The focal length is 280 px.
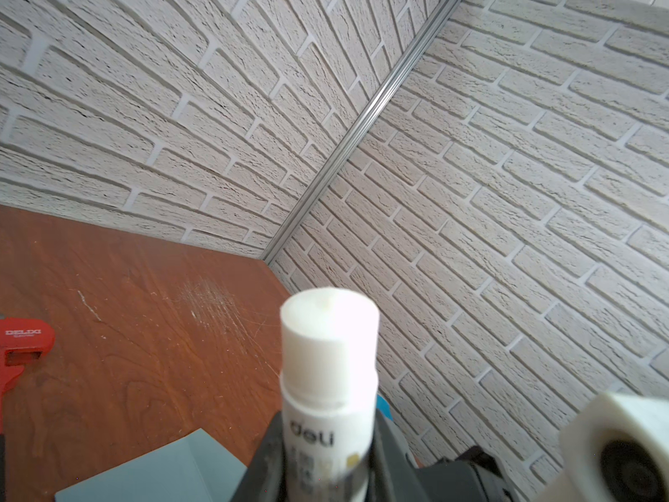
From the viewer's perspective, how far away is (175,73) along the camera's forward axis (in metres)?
0.468

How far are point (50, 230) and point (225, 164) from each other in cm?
32.1

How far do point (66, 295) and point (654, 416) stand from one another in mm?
497

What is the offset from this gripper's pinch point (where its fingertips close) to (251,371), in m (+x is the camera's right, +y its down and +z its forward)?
(-0.135, 0.133, 0.365)

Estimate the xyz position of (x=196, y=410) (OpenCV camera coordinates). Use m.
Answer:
(-0.172, 0.186, 0.341)

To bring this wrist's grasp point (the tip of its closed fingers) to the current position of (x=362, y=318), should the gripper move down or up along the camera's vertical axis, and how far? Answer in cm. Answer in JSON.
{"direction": "up", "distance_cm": 4.0}

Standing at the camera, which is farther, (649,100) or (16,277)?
(649,100)

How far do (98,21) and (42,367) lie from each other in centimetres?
40.6

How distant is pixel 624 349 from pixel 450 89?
25.13 inches

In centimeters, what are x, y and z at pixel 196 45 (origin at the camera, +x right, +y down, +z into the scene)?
(-22.5, -31.2, 46.5)

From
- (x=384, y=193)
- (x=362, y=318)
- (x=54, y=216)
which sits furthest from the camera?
(x=384, y=193)

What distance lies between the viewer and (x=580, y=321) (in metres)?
0.558

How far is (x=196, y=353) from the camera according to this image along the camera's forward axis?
41.2 centimetres

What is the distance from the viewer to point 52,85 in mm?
379

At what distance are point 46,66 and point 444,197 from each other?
2.412ft

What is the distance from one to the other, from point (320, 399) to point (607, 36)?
89.6cm

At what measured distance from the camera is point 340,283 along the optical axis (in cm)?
80.1

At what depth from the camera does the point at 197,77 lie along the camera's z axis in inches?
19.44

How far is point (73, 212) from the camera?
475mm

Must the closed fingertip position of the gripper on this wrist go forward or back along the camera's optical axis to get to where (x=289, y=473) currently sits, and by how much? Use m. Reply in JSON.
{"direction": "back", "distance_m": 0.023}

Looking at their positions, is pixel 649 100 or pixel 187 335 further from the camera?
pixel 649 100

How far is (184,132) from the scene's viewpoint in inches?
20.95

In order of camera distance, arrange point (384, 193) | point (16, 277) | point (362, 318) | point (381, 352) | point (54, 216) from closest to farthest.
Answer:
1. point (362, 318)
2. point (16, 277)
3. point (54, 216)
4. point (381, 352)
5. point (384, 193)

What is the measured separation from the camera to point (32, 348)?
0.838ft

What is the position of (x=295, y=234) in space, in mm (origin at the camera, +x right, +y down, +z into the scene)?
(-125, -46, 894)

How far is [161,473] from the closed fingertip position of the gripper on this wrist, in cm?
28.3

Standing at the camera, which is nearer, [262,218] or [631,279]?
[631,279]
